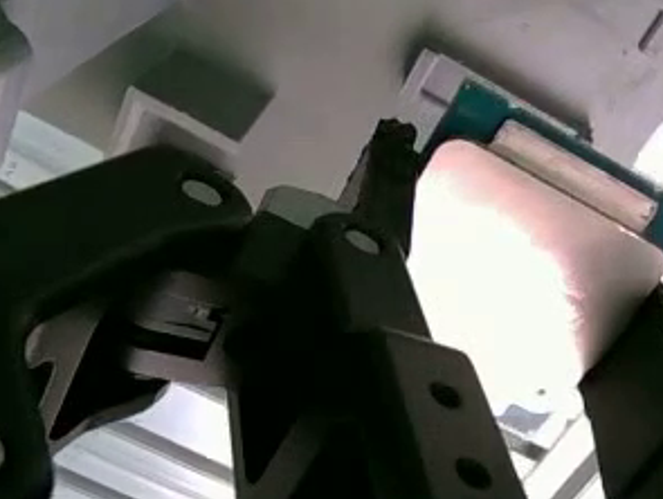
| deeper of the surface at <223, 210> and the surface at <401, 73> | The surface at <401, 73>. |
| deeper of the surface at <165, 232> and the surface at <522, 153> | The surface at <522, 153>. |
| deeper of the surface at <610, 106> and the surface at <461, 275> | The surface at <610, 106>. |
| lens-to-surface at <41, 122> distance | 31.6 cm. |
